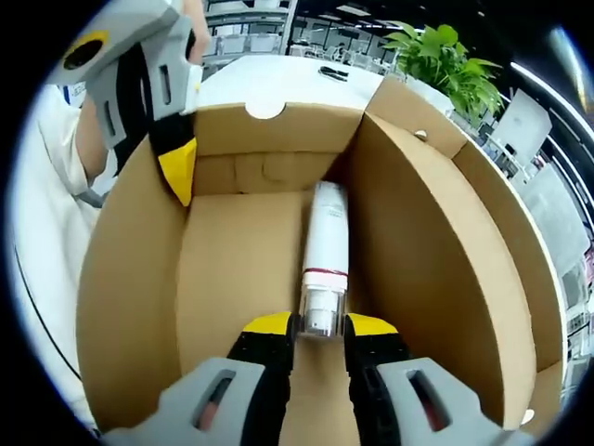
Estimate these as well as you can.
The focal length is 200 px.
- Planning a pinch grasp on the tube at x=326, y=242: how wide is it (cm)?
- 2.9 cm
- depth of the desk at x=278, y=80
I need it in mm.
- 454 mm
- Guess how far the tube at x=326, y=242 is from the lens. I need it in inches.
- 5.2 in
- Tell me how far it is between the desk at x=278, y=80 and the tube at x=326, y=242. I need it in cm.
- 55.8 cm
